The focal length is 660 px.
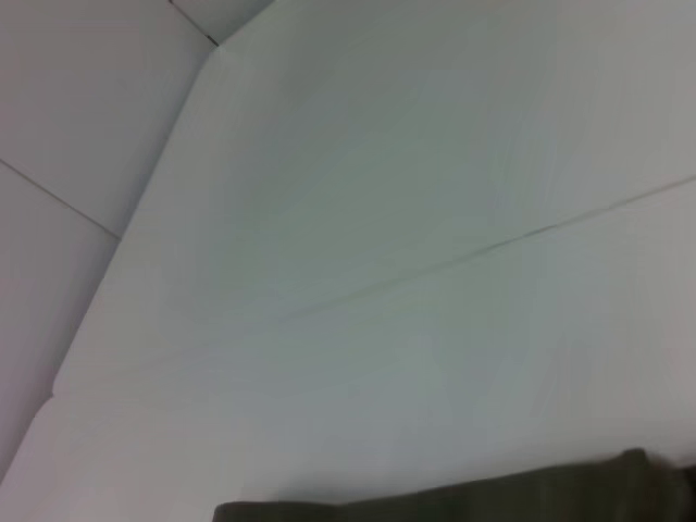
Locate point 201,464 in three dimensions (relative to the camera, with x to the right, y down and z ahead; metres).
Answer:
(-0.101, 0.134, 0.441)

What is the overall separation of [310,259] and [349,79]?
0.224 m

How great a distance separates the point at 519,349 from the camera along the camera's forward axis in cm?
31.1

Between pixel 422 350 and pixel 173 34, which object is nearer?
pixel 422 350

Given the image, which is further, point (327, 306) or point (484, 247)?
point (327, 306)

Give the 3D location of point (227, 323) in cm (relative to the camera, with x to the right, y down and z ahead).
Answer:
(-10.1, 4.8, 52.9)

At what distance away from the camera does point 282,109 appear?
28.16 inches

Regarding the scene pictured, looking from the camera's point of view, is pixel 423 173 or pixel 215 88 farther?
pixel 215 88

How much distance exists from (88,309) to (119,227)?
131 mm

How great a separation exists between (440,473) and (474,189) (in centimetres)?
17.7

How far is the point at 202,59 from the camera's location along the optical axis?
1044 millimetres

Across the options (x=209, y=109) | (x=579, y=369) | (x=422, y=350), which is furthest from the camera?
(x=209, y=109)

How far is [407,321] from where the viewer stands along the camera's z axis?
37.8cm

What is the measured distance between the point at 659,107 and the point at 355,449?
0.236 metres

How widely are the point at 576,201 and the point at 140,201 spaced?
0.684 metres

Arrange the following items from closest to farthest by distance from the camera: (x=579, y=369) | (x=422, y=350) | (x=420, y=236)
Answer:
(x=579, y=369)
(x=422, y=350)
(x=420, y=236)

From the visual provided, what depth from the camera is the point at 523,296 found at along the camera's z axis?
1.079 feet

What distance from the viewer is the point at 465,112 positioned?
0.460 m

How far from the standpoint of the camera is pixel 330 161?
0.563 m

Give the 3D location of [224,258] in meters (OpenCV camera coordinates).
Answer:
(-0.119, -0.005, 0.605)

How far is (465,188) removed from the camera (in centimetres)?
41.0

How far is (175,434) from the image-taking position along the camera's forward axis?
1.609 ft

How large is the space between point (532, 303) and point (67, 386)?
552 millimetres
